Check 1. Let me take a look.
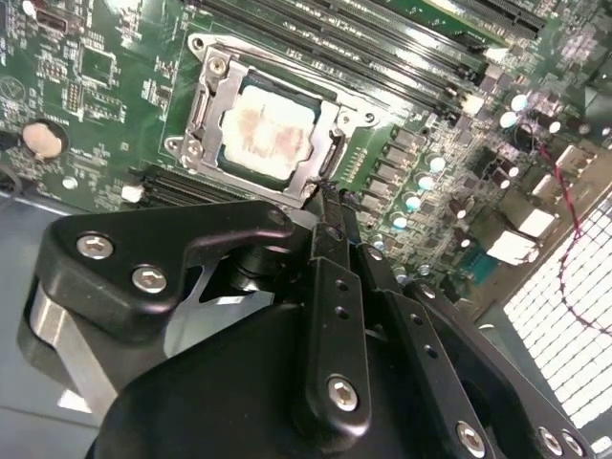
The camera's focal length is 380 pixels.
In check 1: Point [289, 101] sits 190 millimeters from the camera.
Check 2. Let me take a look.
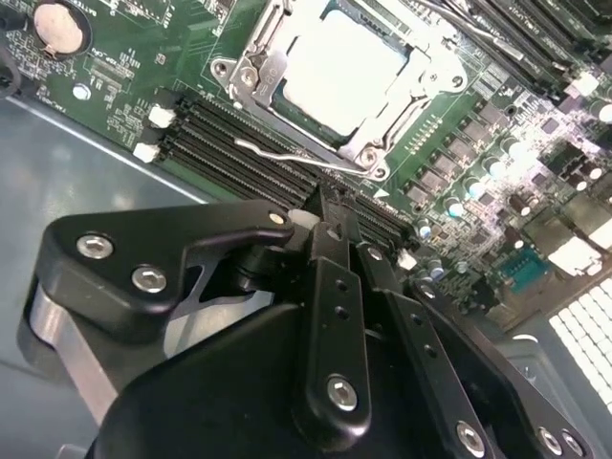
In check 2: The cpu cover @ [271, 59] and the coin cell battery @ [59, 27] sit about 91 millimeters from each other.
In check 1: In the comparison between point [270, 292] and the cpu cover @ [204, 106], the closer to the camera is point [270, 292].
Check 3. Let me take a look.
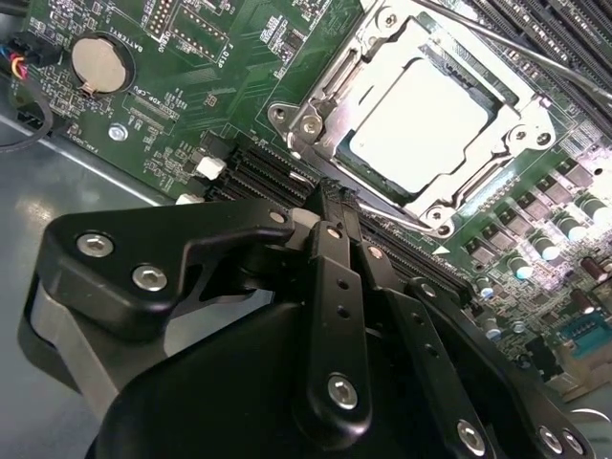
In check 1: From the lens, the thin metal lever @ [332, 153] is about 209 millimeters away.
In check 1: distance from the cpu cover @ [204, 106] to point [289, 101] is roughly 44 millimeters
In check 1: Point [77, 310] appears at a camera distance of 67 millimeters.
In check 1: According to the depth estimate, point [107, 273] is 66 millimeters from the camera.
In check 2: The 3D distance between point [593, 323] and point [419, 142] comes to 123 millimeters.
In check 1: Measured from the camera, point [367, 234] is 242 millimeters away.
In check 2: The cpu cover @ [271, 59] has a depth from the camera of 165 millimeters.
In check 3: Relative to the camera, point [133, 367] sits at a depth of 65 millimeters.
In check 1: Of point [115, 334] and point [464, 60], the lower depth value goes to point [115, 334].
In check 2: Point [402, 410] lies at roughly 73 millimeters from the camera.
